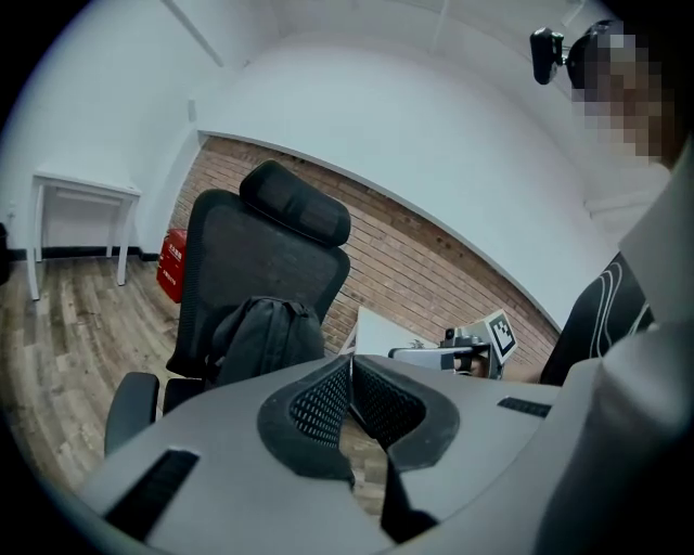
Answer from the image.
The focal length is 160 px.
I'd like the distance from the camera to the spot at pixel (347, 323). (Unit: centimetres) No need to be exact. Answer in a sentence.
The camera is separated from the spot at pixel (347, 323) by 104cm.
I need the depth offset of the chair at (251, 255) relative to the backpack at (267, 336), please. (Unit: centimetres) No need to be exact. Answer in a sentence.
The chair at (251, 255) is more remote from the camera than the backpack at (267, 336) by 12cm.
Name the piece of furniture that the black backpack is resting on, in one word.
Chair
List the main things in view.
Office chair, backpack, white table, red box, brick wall, person, gripper, black-and-white marker
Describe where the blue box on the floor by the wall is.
The box on the floor by the wall is red, not blue, and it is just left of the office chair's back.
